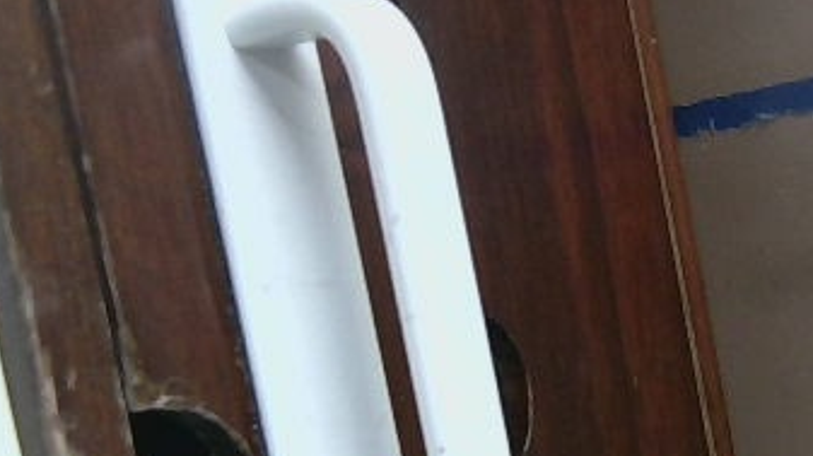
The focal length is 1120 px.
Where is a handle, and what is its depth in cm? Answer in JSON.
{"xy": [264, 117], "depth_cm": 18.8}
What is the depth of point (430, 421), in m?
0.175
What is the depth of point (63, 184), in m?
0.161
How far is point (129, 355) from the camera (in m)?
0.167
